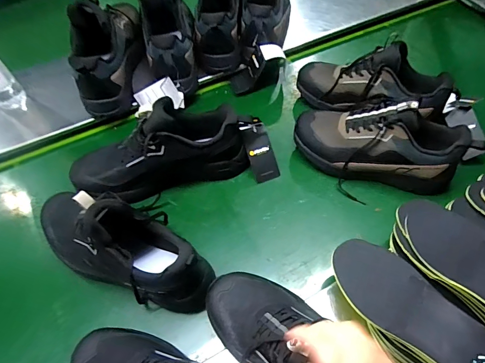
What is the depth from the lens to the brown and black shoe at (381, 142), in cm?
62.9
